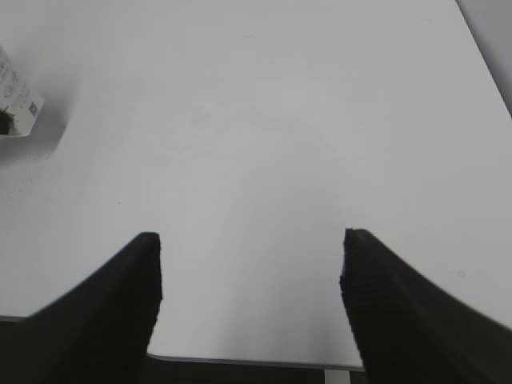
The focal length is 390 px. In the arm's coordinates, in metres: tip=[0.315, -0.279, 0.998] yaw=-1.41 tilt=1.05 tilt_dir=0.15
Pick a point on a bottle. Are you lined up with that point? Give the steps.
Bottle: pixel (16, 99)
Going straight down, the gripper lands at: (245, 382)
Error right in the picture ~ -0.213 m
Error up in the picture ~ 0.229 m
Picture right, in the arm's axes = (cos(yaw), sin(yaw)) = (cos(-1.41), sin(-1.41)) = (0.160, -0.987)
Picture up, in the arm's axes = (-sin(yaw), cos(yaw)) = (0.987, 0.160)
Move = error right * picture right + error up * picture up = -0.213 * (0.160, -0.987) + 0.229 * (0.987, 0.160) = (0.192, 0.247) m
Target = tip + move = (0.315, -0.279) + (0.192, 0.247) = (0.507, -0.032) m
Distance to move = sqrt(0.192**2 + 0.247**2) = 0.313 m
Lined up (within 0.02 m)? 0.313 >= 0.02, so no
